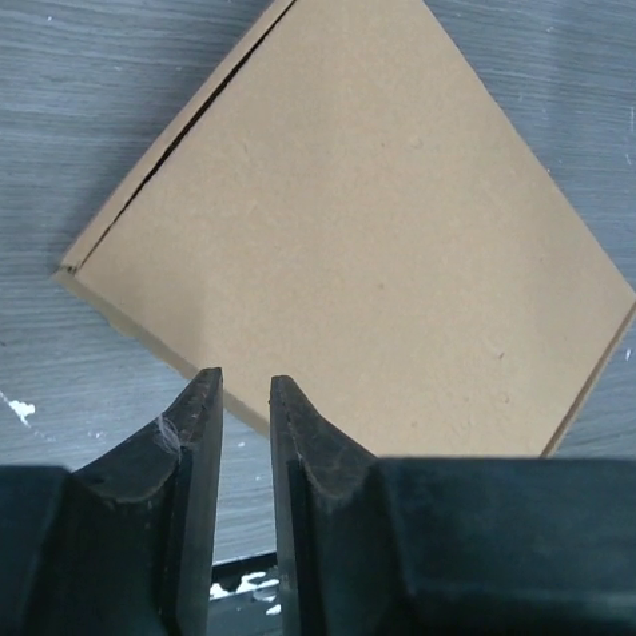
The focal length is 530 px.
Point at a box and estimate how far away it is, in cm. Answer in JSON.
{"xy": [342, 222], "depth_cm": 22.0}
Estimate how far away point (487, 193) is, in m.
0.246
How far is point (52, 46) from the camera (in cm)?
22.5
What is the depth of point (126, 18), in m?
0.235
